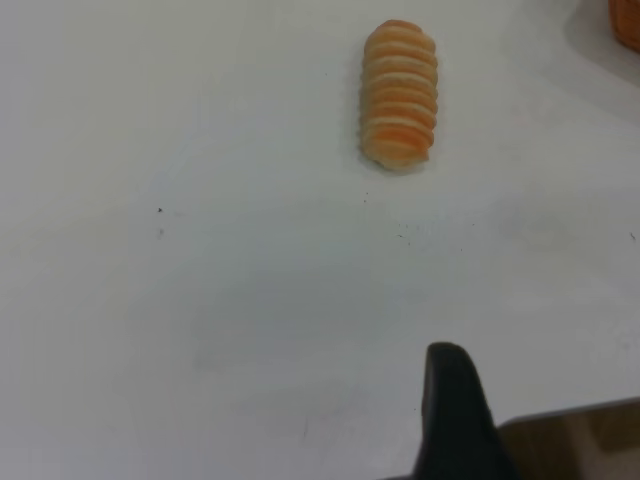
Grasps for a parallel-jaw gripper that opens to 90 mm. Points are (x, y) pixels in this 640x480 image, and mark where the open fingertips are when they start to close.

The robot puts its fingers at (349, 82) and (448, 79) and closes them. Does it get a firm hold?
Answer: Yes

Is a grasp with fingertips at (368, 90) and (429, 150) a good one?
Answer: No

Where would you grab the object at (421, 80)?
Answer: [[350, 99], [447, 102]]

